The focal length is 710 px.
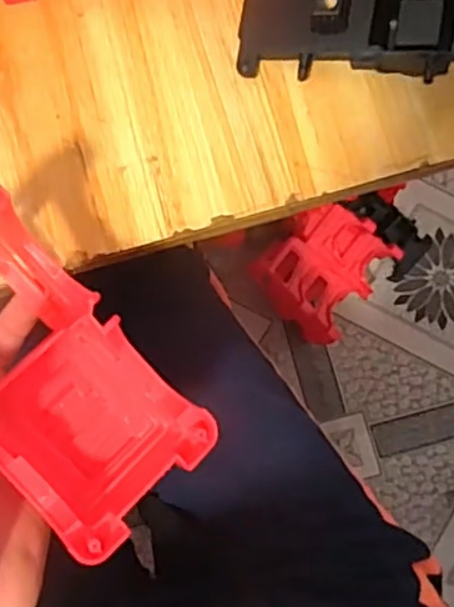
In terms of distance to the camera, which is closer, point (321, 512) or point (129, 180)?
point (129, 180)

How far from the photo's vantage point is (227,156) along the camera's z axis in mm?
410

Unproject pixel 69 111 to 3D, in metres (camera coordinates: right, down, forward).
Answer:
(-0.091, -0.111, 0.406)

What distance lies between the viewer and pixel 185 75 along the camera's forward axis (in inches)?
16.33

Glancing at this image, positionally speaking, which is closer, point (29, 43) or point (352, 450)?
point (29, 43)

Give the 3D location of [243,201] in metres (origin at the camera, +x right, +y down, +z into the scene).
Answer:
(0.009, -0.058, 0.406)

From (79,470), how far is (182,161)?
0.179m

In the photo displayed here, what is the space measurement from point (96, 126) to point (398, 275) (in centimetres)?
64.6

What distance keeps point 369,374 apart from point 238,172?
0.588 m

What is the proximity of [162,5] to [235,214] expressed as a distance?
0.441 ft

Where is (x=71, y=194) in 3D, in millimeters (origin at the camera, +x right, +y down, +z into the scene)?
(-88, -62, 399)

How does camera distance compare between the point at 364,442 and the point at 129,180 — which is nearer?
the point at 129,180

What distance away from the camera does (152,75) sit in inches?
16.26

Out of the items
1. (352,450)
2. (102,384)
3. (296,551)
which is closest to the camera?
(102,384)

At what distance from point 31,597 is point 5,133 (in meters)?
0.246

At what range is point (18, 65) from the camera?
40.6cm

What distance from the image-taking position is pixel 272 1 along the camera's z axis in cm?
42.1

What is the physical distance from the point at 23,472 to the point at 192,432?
3.04 inches

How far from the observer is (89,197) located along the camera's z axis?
1.310 ft

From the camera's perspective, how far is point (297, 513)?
46.3 centimetres

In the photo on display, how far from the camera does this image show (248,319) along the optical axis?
0.939 meters

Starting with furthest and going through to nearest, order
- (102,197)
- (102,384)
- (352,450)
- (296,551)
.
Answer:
(352,450) > (296,551) > (102,197) > (102,384)

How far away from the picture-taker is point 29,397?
344mm
